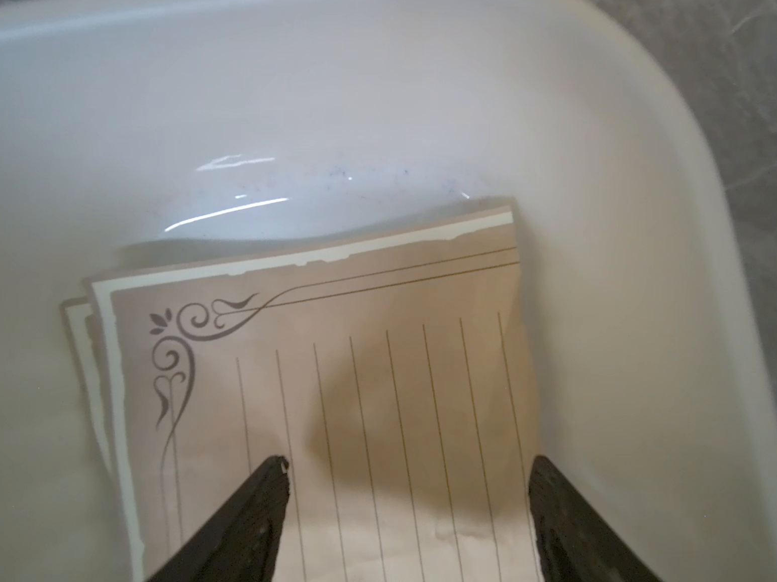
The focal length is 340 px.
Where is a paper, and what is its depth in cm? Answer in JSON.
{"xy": [348, 357], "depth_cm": 12.0}
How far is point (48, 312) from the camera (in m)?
0.11
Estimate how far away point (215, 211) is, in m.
0.12
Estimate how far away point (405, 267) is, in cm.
12.0
